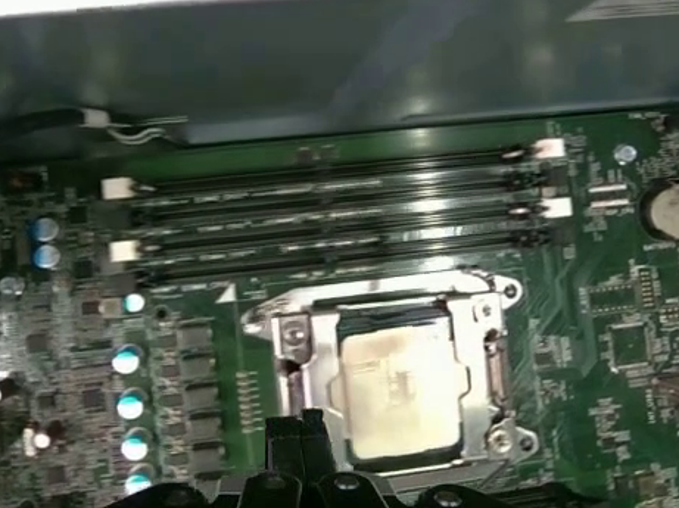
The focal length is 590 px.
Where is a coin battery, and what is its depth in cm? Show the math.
Position in the image: (672, 206)
Edges: (672, 184), (672, 240)
Span in pixels = 240 - 184 = 56 px
Physical span ≈ 2.1 cm
Distance from the camera = focal length × physical span / span in pixels = 590 × 2.1 / 56 = 22.1 cm
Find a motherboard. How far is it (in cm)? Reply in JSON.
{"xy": [619, 339], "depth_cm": 21.8}
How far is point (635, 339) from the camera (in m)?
0.22
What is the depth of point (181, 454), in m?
0.20
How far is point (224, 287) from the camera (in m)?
0.20
